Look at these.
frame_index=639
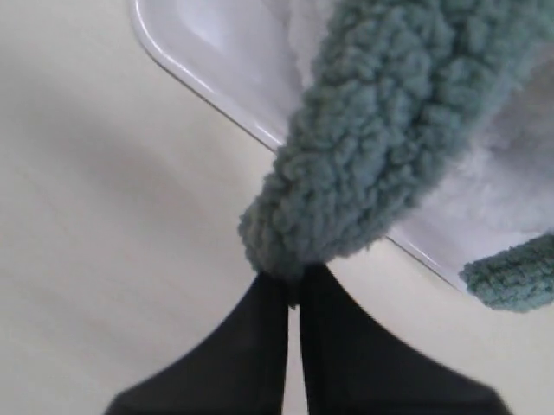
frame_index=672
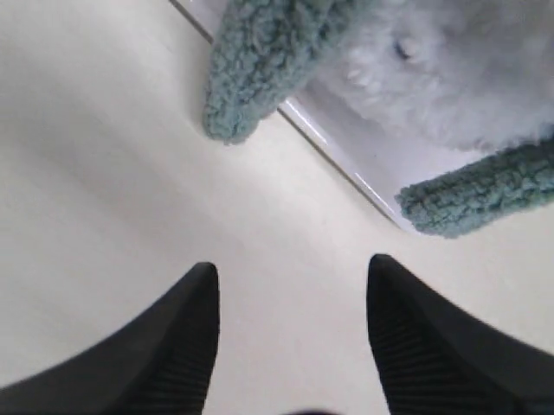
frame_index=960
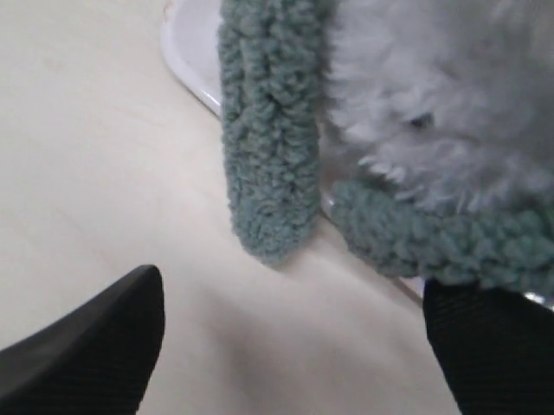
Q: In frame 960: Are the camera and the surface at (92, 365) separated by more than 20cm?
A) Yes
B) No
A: B
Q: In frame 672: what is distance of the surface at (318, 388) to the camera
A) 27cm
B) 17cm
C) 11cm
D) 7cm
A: A
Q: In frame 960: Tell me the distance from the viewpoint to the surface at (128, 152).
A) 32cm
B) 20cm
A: B
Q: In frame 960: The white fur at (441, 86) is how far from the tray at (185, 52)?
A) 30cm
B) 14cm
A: B
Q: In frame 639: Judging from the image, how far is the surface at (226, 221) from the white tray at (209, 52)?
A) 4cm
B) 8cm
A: B
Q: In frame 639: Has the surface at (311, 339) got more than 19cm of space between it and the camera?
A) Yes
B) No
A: B
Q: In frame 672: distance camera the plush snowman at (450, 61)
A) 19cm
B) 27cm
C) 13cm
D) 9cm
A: C
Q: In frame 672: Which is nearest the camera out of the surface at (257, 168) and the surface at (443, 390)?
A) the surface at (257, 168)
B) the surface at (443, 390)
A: B
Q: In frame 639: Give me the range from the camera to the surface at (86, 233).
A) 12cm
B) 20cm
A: B
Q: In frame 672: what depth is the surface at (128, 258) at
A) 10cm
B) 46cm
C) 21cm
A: C
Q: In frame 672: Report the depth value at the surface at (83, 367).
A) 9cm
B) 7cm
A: B
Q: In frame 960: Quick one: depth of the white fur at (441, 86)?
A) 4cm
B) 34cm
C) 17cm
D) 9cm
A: D
